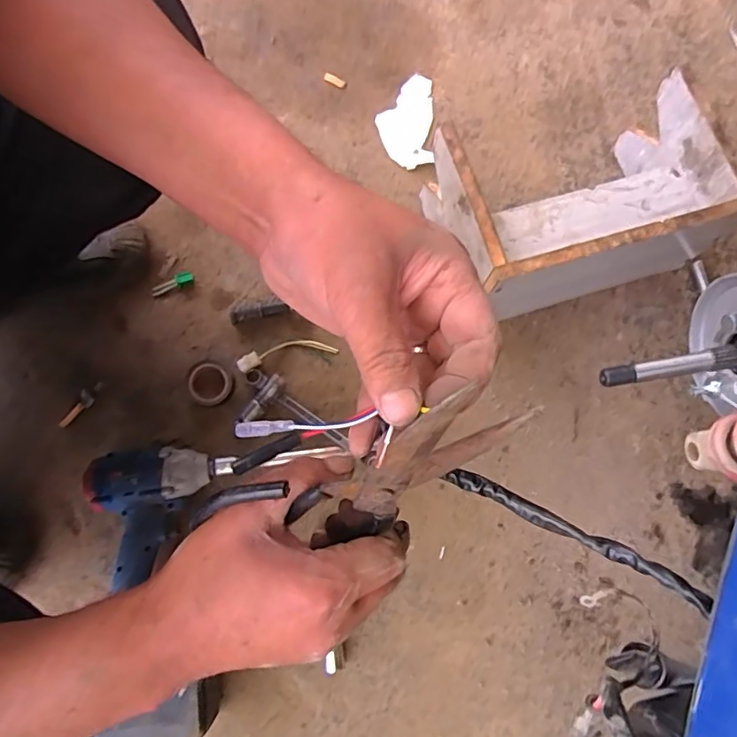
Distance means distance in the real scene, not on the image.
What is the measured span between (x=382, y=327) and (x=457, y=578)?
49.3 cm

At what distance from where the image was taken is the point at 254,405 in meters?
0.648

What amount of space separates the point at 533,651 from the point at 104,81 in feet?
2.172

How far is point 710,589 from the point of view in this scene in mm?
642

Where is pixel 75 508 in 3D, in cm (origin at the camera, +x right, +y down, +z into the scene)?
(-33.9, 16.3, 64.0)

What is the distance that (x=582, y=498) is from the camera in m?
0.665

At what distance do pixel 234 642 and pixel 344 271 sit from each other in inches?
7.35

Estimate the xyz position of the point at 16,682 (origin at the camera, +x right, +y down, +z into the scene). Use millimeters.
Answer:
(-163, 146, 256)

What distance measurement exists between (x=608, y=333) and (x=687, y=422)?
144mm

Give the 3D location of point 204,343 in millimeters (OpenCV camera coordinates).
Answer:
(-204, -31, 687)

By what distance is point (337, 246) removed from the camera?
9.33 inches

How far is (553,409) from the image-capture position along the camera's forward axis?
0.685 metres

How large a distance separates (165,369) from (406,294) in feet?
1.636

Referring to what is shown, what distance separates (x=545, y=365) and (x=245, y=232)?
0.503 meters

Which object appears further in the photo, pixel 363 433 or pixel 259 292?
pixel 259 292

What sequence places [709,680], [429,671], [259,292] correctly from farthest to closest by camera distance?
[259,292] → [429,671] → [709,680]

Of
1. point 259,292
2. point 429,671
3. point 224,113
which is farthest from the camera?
point 259,292

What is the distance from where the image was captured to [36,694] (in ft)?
0.841

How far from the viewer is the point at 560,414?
2.256 ft

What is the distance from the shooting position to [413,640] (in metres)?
0.621

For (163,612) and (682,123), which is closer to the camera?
(163,612)

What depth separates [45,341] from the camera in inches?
26.95
